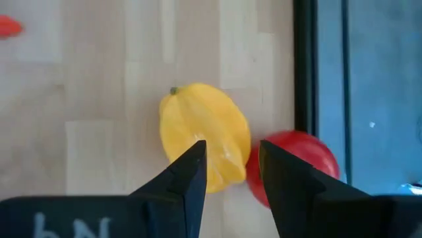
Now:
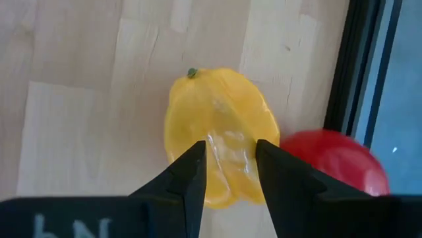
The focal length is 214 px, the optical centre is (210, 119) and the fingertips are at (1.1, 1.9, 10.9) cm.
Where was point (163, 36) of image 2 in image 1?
[157, 69]
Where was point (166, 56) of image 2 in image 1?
[163, 83]
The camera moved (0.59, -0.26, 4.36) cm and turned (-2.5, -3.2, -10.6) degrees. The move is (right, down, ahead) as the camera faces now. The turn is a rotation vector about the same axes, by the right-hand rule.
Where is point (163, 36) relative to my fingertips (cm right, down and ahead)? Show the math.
Same point in image 1: (157, 69)
Lens distortion: small
With the camera's turn undone = (157, 69) rotated by (2.5, 3.2, 10.6) degrees = (180, 52)
Parallax in x = 180 - 163 = 17 px
Pixels from centre = 180 - 210 = -30 px
Depth = (focal length × move right - pixels from centre × move ahead) / parallax = (214 × 0.59 - (-30) × 4.36) / 17 = (126.26 - (-130.8)) / 17 = 257.06 / 17 = 15.1 cm
Right of the camera = (x - centre x) × depth / focal length = (163 - 210) × 15.1 / 214 = -3.3 cm
Down from the camera = (y - centre y) × depth / focal length = (36 - 119) × 15.1 / 214 = -5.9 cm
From the fingertips = (right, down, depth) - fingertips = (-3.3, -5.9, 15.1) - (1.1, 1.9, 10.9) = (-4.4, -7.8, 4.2) cm
Would the fingertips close on that exact spot? no
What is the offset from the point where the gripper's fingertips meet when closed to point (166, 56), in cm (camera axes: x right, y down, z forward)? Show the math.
Same point in image 1: (163, 83)
Lens distortion: small
With the camera's turn undone = (163, 83) rotated by (2.5, 3.2, 10.6) degrees = (183, 67)
Parallax in x = 183 - 166 = 17 px
Pixels from centre = 183 - 210 = -27 px
Depth = (focal length × move right - pixels from centre × move ahead) / parallax = (214 × 0.59 - (-27) × 4.36) / 17 = (126.26 - (-117.72)) / 17 = 243.98 / 17 = 14.4 cm
Right of the camera = (x - centre x) × depth / focal length = (166 - 210) × 14.4 / 214 = -3.0 cm
Down from the camera = (y - centre y) × depth / focal length = (56 - 119) × 14.4 / 214 = -4.2 cm
From the fingertips = (right, down, depth) - fingertips = (-3.0, -4.2, 14.4) - (1.1, 1.9, 10.9) = (-4.1, -6.1, 3.5) cm
Would the fingertips close on that exact spot? no
